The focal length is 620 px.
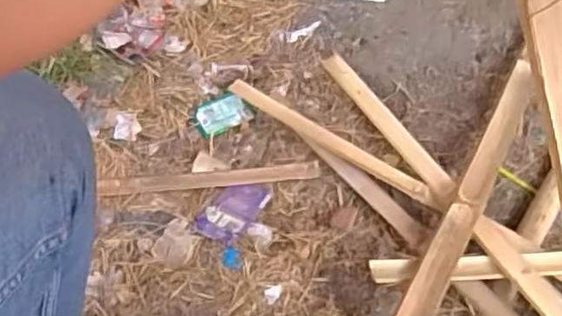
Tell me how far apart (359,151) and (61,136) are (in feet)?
1.83

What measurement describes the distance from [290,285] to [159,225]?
0.649 feet

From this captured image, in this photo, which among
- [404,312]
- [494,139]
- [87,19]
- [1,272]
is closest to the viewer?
[87,19]

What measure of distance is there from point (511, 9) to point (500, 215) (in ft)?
1.34

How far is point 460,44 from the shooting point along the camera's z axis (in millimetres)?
1089

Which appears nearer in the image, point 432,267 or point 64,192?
point 64,192

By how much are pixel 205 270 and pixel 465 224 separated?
34.4 centimetres

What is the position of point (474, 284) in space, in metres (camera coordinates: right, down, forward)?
(0.241, 0.157, 0.822)

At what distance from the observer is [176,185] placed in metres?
0.91

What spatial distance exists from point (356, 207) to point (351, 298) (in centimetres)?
13.4

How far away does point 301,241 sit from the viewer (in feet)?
2.92

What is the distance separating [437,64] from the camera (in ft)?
3.51

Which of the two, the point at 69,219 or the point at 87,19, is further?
the point at 69,219

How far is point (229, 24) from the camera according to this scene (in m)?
1.10

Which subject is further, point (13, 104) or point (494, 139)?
point (494, 139)

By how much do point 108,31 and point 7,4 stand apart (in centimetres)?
85.9

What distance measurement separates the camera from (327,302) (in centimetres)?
83.4

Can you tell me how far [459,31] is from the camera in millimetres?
1106

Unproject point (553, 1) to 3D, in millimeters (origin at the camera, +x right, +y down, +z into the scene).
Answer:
(118, -69, 280)

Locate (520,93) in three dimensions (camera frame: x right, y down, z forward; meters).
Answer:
(0.362, -0.099, 0.984)

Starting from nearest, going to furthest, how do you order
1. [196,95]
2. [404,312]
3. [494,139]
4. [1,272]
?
[1,272]
[404,312]
[494,139]
[196,95]

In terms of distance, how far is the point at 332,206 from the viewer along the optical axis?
3.011 feet

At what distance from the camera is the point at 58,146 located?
46.4 cm
